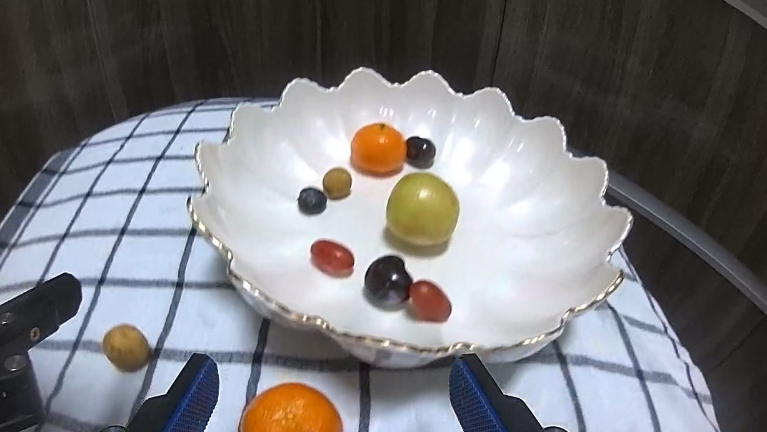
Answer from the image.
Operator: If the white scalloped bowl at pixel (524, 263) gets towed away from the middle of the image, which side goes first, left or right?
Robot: Right
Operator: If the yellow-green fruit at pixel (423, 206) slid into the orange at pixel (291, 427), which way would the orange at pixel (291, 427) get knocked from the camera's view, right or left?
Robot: Left
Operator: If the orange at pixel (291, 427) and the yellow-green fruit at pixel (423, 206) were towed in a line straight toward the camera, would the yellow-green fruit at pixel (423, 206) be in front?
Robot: No
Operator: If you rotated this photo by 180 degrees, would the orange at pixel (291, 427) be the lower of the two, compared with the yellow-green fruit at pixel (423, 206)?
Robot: No
